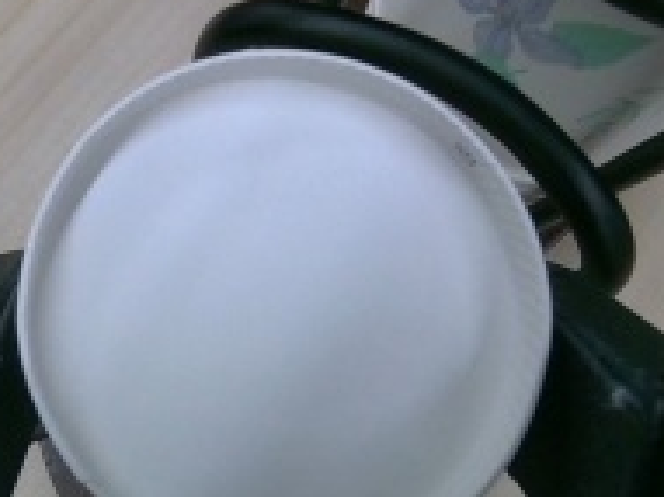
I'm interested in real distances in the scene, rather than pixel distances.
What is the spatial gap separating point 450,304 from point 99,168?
39mm

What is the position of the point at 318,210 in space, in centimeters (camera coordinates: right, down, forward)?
(-0.2, -0.4, 7.8)

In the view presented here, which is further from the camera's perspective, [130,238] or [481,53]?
[481,53]

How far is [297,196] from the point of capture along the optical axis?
0.078m

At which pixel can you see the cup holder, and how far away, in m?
(495, 123), 0.087 m

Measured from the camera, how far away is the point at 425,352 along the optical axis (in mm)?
78

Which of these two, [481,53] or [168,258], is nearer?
[168,258]

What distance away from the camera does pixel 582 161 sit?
0.088 m

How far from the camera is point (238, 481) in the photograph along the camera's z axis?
74mm

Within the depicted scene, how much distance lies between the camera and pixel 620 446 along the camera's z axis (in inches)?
2.96

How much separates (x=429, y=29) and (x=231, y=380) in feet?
0.339

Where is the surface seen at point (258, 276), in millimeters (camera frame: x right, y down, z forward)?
(-8, 3, 76)

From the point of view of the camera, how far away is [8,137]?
215 mm

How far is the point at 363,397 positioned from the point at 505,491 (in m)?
0.161

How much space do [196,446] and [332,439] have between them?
0.53 inches

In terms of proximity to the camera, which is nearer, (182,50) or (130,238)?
(130,238)

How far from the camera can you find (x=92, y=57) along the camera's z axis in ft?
0.739

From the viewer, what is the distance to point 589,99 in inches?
5.71
